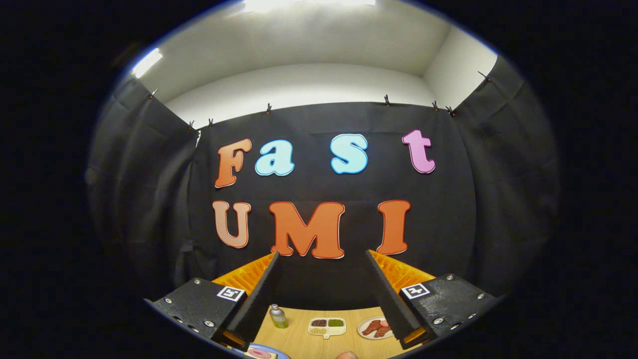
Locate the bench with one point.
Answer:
(298, 338)

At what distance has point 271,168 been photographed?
0.741m

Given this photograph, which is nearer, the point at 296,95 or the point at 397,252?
the point at 397,252

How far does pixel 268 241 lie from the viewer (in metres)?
0.681

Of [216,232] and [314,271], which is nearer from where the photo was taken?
[314,271]

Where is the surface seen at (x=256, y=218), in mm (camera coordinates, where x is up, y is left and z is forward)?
(-175, 313, 707)

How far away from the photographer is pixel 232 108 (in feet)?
3.980

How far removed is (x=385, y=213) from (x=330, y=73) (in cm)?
165.4

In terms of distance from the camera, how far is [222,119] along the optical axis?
3.870 feet

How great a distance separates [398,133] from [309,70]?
1.375 m

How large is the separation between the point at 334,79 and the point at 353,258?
171.9 centimetres

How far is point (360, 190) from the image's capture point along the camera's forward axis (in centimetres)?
65.7

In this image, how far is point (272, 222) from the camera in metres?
0.685

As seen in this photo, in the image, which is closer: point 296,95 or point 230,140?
point 230,140

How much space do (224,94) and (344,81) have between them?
1.294m

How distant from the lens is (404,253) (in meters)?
0.576

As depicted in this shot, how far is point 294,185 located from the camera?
70.2 centimetres

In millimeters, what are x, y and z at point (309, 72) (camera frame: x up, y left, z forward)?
(1377, 148, 1323)
